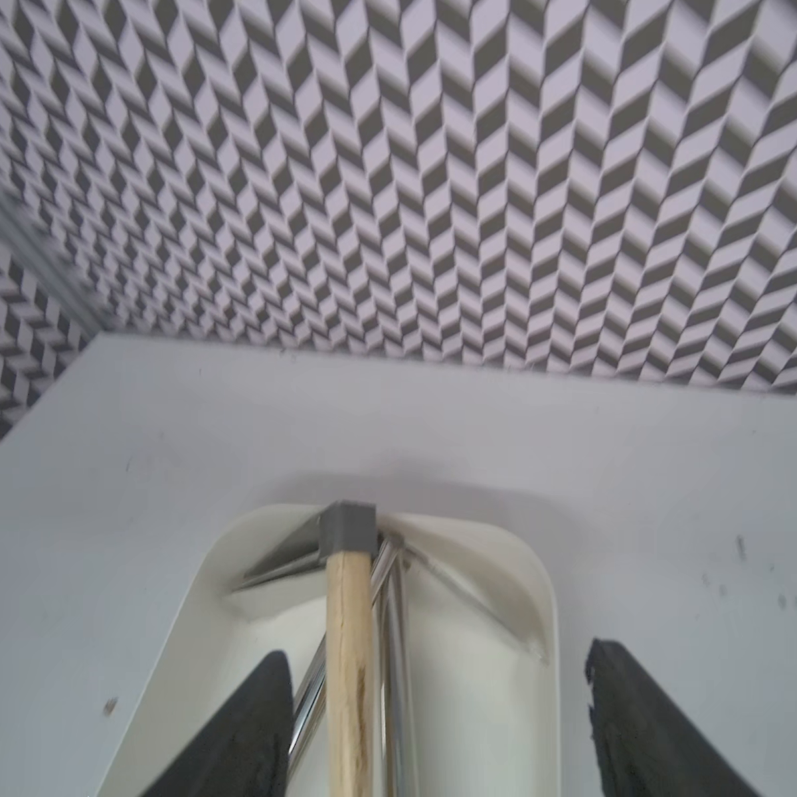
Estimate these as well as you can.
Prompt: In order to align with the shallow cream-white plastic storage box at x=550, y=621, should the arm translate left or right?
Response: right

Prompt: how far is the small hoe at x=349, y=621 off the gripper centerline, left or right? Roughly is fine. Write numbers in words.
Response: left: three centimetres

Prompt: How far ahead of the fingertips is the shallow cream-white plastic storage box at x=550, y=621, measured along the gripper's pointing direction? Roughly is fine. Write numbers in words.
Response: fourteen centimetres

